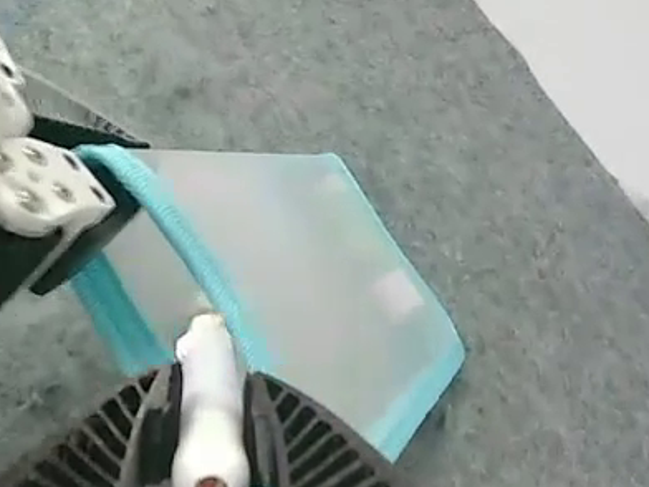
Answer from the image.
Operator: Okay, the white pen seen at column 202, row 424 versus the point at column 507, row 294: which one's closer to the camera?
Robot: the white pen seen at column 202, row 424
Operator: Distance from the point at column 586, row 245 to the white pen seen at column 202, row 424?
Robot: 37.3 cm
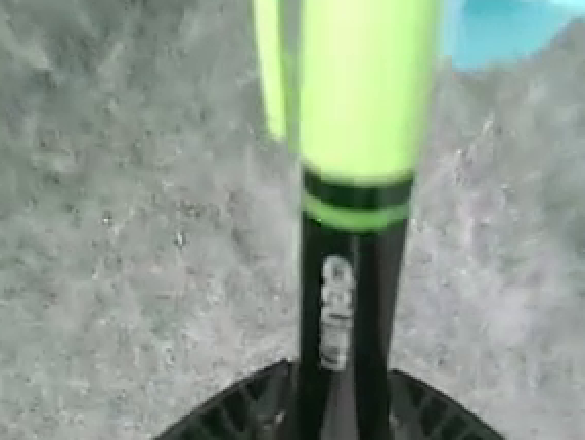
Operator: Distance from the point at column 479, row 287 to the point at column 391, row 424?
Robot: 10.1 cm
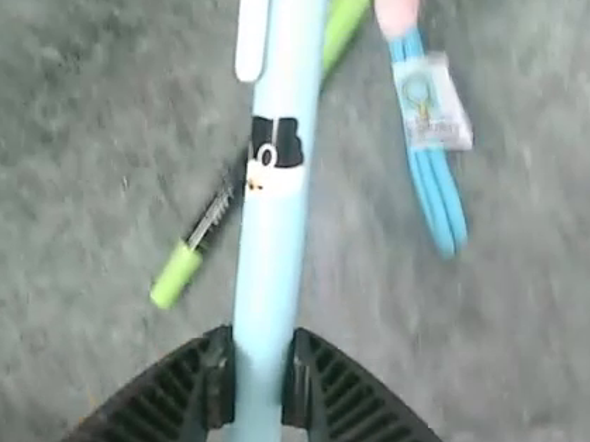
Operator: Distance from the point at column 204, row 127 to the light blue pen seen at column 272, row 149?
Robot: 13.4 cm
